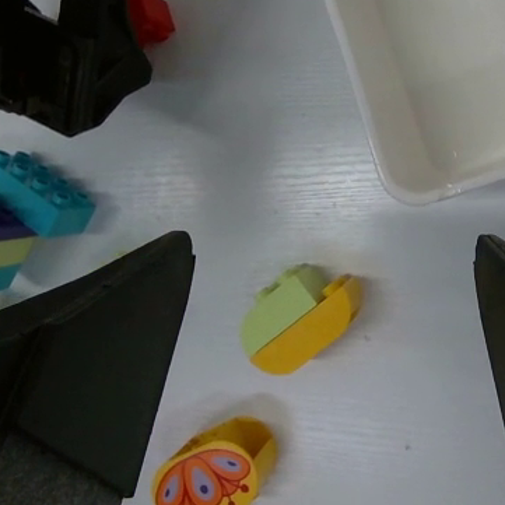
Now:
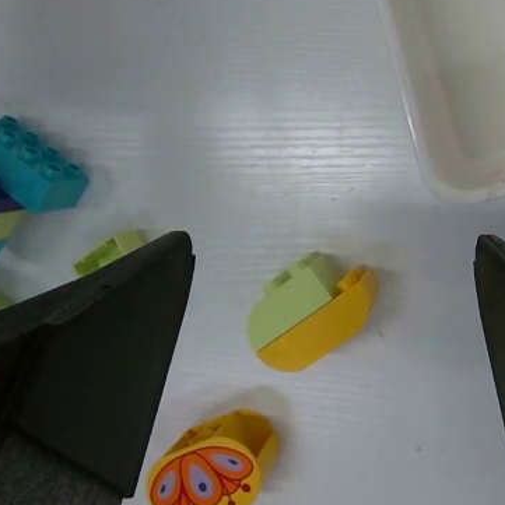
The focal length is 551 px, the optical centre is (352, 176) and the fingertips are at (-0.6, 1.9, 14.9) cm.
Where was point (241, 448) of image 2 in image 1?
[239, 450]
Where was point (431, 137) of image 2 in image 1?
[388, 148]
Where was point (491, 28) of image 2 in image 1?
[454, 49]
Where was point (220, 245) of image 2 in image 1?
[215, 261]
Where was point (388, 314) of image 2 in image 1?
[373, 319]
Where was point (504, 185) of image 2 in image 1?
[453, 186]
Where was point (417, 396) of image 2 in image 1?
[405, 397]
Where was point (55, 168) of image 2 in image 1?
[64, 197]
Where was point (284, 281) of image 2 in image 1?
[273, 290]
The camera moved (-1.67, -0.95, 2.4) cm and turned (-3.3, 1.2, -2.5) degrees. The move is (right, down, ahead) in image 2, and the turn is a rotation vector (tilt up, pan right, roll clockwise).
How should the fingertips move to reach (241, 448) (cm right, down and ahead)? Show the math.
Match in image 1: (239, 450)
Lens distortion: small
Corrected for the turn = (239, 450) rotated by (3.3, -1.2, 2.5) degrees = (219, 407)
Disparity in y = 407 - 448 = -41 px
Pixels from centre = 407 - 176 = 231 px
Depth = (focal length · move down - pixels from centre · move ahead) / disparity = (551 · (-0.95) - 231 · 2.4) / (-41) = (-523.45 - 554.4) / (-41) = -1077.85 / (-41) = 26.3 cm
Right of the camera = (x - centre x) · depth / focal length = (241 - 352) · 26.3 / 551 = -5.3 cm
Down from the camera = (y - centre y) · depth / focal length = (448 - 176) · 26.3 / 551 = 13.0 cm
From the fingertips = (right, down, depth) - fingertips = (-5.3, 13.0, 26.3) - (-0.6, 1.9, 14.9) = (-4.7, 11.1, 11.4) cm
Between the fingers? no
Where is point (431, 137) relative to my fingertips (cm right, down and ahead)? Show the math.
Match in image 1: (388, 148)
Lens distortion: small
Corrected for the turn = (388, 148) rotated by (3.3, -1.2, 2.5) degrees = (378, 117)
Disparity in x = 378 - 431 = -53 px
Pixels from centre = 378 - 352 = 26 px
Depth = (focal length · move right - pixels from centre · move ahead) / disparity = (551 · (-1.67) - 26 · 2.4) / (-53) = (-920.17 - 62.4) / (-53) = -982.57 / (-53) = 18.5 cm
Right of the camera = (x - centre x) · depth / focal length = (431 - 352) · 18.5 / 551 = 2.7 cm
Down from the camera = (y - centre y) · depth / focal length = (137 - 176) · 18.5 / 551 = -1.3 cm
From the fingertips = (right, down, depth) - fingertips = (2.7, -1.3, 18.5) - (-0.6, 1.9, 14.9) = (3.3, -3.2, 3.6) cm
Between the fingers? no
